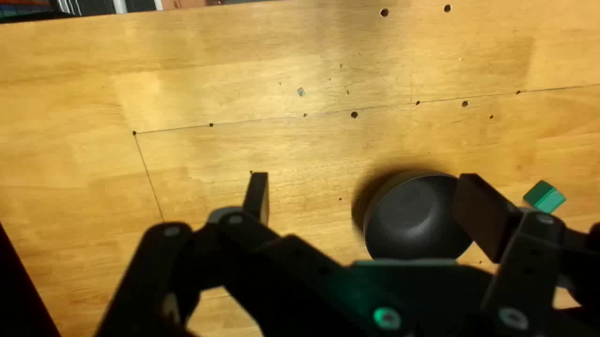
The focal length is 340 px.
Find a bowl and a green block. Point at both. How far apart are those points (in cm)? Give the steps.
Bowl: pixel (414, 217), depth: about 54.3 cm
Green block: pixel (544, 196), depth: about 53.4 cm
Gap in the image plane: about 20.2 cm
Depth gap = 54.3 - 53.4 = 0.9 cm
Straight-line distance = sqrt(gap in the image plane^2 + depth gap^2) = sqrt(20.2^2 + 0.9^2) = 20.2 cm
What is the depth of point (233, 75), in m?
0.447
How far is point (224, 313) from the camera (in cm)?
58.0
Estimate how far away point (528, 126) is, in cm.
50.5
